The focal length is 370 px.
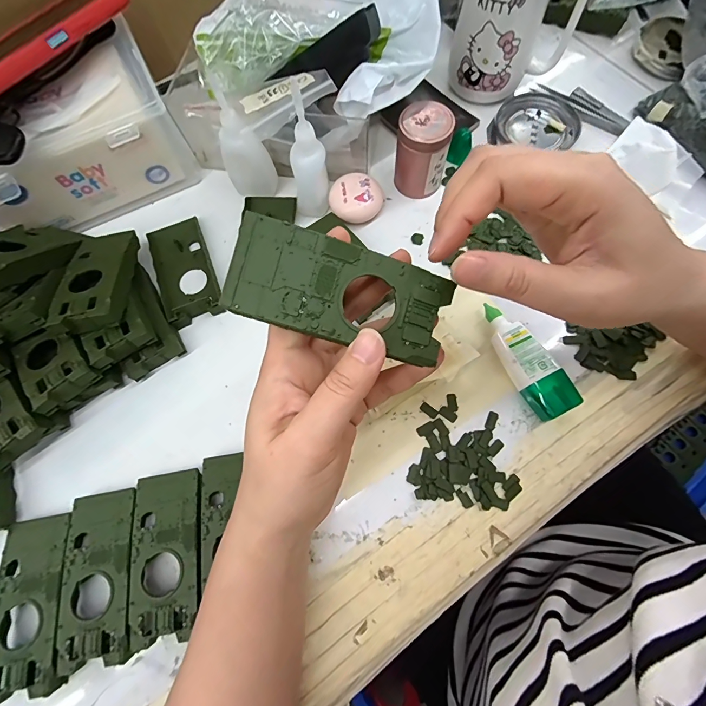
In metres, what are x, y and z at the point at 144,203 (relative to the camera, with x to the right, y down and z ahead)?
(-0.205, -0.146, 0.362)

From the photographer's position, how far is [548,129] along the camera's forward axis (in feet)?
1.22

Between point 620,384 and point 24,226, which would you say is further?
point 24,226

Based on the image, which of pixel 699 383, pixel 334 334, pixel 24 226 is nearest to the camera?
pixel 334 334

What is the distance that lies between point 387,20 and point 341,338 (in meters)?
0.30

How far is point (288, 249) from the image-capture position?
167 mm

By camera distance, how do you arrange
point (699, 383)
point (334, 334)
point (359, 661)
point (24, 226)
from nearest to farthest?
1. point (334, 334)
2. point (359, 661)
3. point (699, 383)
4. point (24, 226)

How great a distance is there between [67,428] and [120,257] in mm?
143

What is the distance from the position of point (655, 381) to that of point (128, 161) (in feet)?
1.54

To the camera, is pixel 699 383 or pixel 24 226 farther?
pixel 24 226

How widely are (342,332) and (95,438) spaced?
24.4 centimetres

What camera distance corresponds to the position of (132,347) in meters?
0.28

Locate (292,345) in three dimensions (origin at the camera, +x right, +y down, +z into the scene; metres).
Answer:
(-0.030, -0.004, 0.179)

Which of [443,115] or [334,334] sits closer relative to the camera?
[334,334]

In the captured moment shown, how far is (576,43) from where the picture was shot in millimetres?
406

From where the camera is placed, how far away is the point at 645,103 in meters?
0.36

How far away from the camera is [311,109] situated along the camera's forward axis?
29.7 centimetres

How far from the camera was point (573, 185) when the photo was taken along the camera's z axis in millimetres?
147

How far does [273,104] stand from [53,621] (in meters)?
0.39

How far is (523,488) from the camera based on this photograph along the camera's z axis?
0.881 ft

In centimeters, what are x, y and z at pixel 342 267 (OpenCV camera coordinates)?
(-0.5, -3.9, 17.0)

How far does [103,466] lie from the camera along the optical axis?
11.04 inches

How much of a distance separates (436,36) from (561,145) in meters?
0.17
